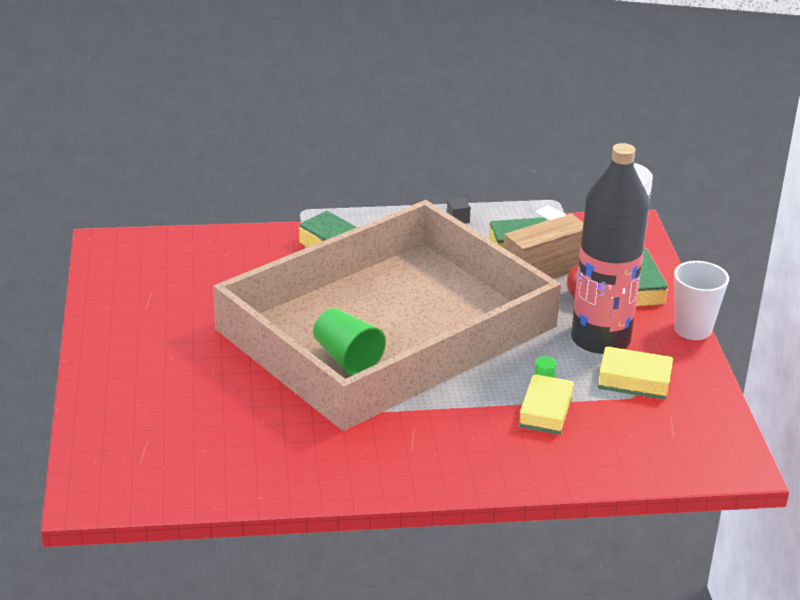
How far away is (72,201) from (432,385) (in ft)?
7.663

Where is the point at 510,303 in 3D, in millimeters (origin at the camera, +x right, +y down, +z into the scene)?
(156, 5, 2255)

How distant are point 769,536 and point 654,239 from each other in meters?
0.605

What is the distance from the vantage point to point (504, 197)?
4.402 meters

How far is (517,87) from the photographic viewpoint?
16.302ft

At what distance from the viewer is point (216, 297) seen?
2.275m

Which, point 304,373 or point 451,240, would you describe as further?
point 451,240

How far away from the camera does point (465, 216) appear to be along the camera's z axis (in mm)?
2568

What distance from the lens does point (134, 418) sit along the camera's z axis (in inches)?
84.04

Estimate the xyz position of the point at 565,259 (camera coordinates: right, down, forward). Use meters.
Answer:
(0.254, -0.062, 2.441)

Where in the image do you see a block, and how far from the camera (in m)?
(548, 245), 2.405 m

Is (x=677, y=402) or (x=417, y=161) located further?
(x=417, y=161)

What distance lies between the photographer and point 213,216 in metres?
4.272

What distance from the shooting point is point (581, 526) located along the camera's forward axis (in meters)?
3.293

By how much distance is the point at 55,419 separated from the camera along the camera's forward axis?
2.128 meters

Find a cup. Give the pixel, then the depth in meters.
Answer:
(697, 298), 2.274 meters

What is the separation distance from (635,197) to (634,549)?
1268mm

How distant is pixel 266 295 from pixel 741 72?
3.142m
